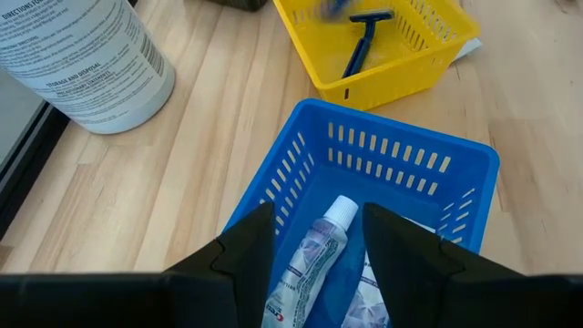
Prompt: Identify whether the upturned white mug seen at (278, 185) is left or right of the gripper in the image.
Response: Upturned white mug not found

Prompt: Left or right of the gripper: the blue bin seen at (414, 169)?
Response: right

